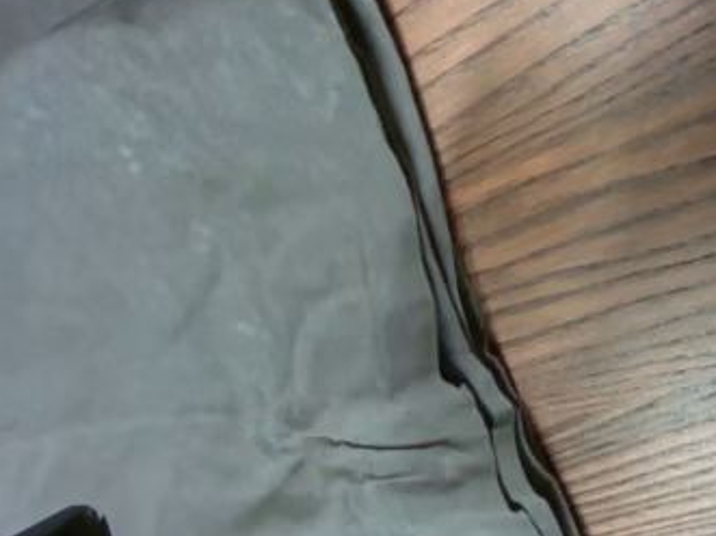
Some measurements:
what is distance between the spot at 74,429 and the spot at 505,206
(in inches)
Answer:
8.0
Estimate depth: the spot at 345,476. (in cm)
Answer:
23.7
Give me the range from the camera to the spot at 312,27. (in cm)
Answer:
17.8
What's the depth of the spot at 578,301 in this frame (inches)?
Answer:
6.9
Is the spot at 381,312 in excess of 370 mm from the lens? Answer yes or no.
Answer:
no
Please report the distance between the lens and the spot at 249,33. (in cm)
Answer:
18.6
